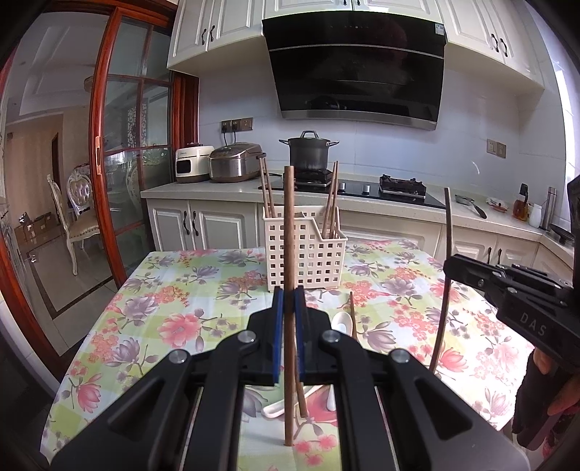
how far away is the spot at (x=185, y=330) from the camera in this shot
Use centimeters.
I'd estimate 30.6 centimeters.

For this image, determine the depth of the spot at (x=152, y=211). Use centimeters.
That's 113.7 centimeters.

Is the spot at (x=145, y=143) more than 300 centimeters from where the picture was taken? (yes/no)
No.

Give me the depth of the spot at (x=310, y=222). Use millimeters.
About 367 millimeters from the camera.

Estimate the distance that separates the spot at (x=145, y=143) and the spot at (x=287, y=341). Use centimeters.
Straight line: 163.0 centimeters.

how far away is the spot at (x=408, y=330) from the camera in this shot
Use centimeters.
Somewhere near 30.7 centimeters.

